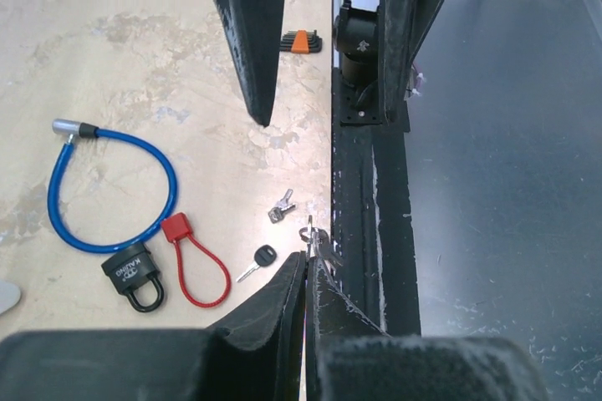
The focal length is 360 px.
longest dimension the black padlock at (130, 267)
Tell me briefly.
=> The length of the black padlock at (130, 267) is about 3.4 inches.
